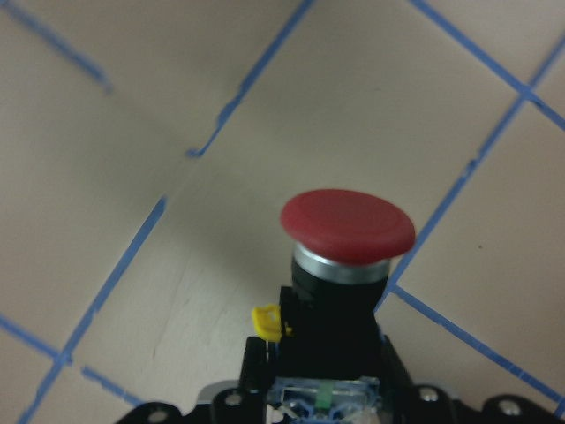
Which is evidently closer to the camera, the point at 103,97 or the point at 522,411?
the point at 522,411

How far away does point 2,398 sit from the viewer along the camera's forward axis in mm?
406

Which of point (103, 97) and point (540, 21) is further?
point (540, 21)

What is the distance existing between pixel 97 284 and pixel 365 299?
0.35m

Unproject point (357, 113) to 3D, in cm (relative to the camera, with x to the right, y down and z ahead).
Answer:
(7.3, -10.2, 41.6)

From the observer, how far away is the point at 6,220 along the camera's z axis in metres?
0.40

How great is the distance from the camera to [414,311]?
433 mm

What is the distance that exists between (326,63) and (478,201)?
0.21 meters

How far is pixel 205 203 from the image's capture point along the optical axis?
0.41m

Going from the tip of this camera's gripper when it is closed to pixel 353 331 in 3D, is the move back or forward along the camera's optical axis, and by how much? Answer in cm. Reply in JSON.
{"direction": "back", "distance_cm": 2.1}

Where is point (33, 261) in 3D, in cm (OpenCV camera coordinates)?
(-24.5, 4.7, 40.0)

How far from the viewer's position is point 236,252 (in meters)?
0.41

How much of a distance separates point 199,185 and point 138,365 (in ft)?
0.63

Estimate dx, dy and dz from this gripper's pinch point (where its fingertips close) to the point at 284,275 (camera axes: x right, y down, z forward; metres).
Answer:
(-0.013, 0.006, 0.260)

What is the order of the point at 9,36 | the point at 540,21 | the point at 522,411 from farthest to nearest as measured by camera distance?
the point at 540,21 → the point at 9,36 → the point at 522,411

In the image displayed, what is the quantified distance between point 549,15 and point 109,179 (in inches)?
18.97

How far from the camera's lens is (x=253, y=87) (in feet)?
1.33

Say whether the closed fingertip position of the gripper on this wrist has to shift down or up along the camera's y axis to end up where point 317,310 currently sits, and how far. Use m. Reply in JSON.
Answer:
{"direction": "up", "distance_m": 0.026}

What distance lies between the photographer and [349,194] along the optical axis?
13.0 centimetres

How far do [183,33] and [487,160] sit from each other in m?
0.34

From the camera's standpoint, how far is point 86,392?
1.351ft

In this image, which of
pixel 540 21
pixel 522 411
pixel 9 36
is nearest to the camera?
pixel 522 411

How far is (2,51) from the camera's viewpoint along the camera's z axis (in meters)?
0.39

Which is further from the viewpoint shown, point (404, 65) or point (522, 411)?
point (404, 65)

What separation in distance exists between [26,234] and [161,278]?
0.449ft

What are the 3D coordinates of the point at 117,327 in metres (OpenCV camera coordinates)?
(-0.167, 0.114, 0.410)

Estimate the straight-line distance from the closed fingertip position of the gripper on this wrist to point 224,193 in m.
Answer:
0.27
